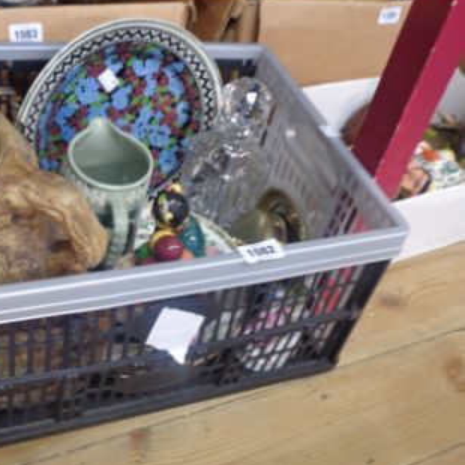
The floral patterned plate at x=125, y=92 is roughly 0.22 meters across.
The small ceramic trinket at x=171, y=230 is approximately 0.05 meters in width.
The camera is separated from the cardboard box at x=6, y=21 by 1.26 meters.
